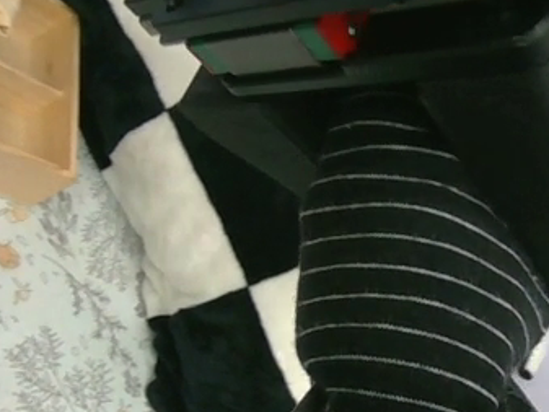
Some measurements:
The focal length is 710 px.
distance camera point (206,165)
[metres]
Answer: 0.560 m
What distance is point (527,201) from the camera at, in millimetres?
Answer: 109 mm
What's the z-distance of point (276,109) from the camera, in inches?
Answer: 5.0 in
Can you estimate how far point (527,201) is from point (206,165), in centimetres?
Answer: 46.1 cm
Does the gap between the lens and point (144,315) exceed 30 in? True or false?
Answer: false
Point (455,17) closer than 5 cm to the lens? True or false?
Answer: false
